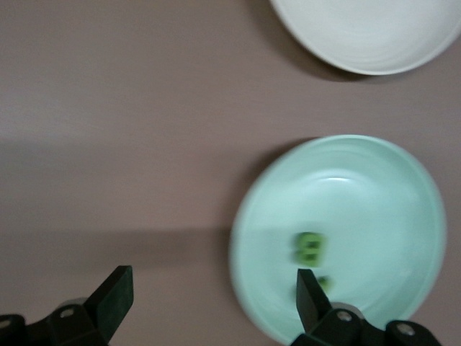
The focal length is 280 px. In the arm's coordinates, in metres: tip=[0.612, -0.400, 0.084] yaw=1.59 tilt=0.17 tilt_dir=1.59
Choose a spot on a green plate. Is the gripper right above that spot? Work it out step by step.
Green plate: at (348, 208)
Where the gripper would land: (205, 238)
Gap right in the image ≈ 0.136 m
Gap up in the image ≈ 0.019 m
Image right, in the arm's axes = (cos(yaw), sin(yaw)) = (cos(1.59), sin(1.59)) = (-0.019, 1.000)
Image up, in the arm's axes = (-sin(yaw), cos(yaw)) = (-1.000, -0.019)
Move = gap right * image right + gap up * image up = 0.136 * (-0.019, 1.000) + 0.019 * (-1.000, -0.019) = (-0.022, 0.136) m
New position = tip + move = (0.612, -0.400) + (-0.022, 0.136) = (0.590, -0.264) m
Length of the move = sqrt((-0.022)^2 + 0.136^2) = 0.138 m
Lined up (within 0.02 m)? 0.138 >= 0.02, so no
